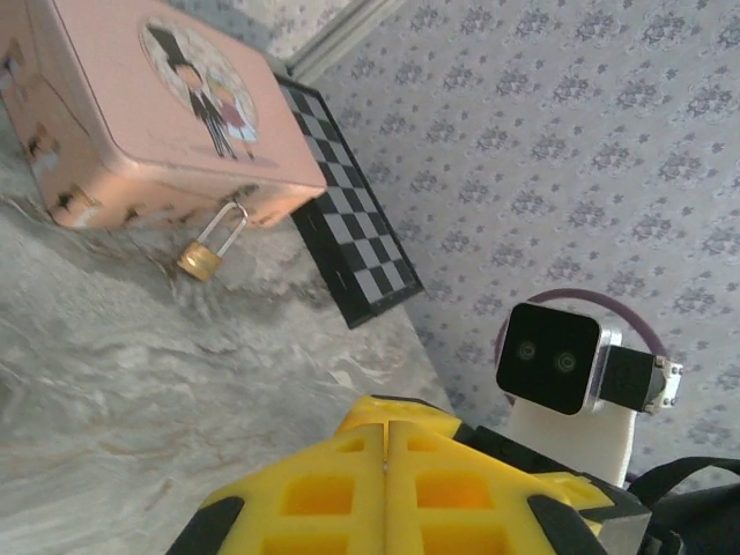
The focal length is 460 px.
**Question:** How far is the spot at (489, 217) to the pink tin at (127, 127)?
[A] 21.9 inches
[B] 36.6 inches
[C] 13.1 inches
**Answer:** A

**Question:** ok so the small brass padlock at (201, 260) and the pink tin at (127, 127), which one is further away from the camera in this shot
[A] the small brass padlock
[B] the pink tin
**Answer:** A

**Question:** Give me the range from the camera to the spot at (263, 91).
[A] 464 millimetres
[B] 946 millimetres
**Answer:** A

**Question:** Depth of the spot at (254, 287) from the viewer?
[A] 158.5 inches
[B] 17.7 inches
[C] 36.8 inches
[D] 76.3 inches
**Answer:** B

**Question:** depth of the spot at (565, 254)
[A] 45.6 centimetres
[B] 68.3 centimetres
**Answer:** B

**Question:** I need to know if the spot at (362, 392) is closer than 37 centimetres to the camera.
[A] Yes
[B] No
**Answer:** B

